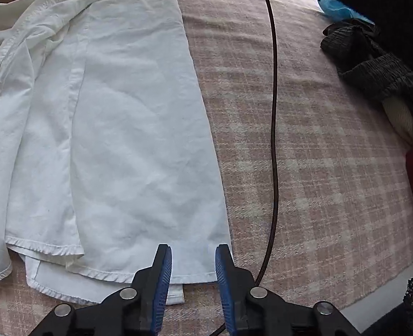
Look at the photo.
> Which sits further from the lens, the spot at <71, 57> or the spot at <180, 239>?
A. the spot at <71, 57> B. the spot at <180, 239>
A. the spot at <71, 57>
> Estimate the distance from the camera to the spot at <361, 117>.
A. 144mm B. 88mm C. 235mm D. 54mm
C. 235mm
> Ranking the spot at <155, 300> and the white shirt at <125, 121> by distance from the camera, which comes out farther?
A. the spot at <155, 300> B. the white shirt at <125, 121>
B. the white shirt at <125, 121>
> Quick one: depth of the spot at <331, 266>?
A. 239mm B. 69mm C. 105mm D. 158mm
D. 158mm
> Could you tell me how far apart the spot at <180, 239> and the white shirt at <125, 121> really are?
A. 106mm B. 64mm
A. 106mm
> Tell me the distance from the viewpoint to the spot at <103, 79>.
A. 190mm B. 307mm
A. 190mm
